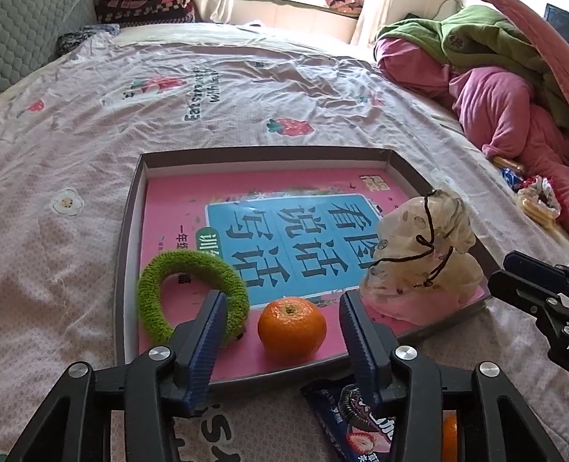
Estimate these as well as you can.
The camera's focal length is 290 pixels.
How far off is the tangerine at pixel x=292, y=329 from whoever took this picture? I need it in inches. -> 6.0 inches
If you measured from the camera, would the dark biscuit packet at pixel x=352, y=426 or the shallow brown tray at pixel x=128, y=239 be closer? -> the dark biscuit packet
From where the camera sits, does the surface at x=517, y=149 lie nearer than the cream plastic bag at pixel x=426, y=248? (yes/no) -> no
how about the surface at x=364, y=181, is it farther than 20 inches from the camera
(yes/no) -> no
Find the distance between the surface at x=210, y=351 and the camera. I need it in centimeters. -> 8.8 centimeters
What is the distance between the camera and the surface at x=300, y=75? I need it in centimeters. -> 57.8 centimeters
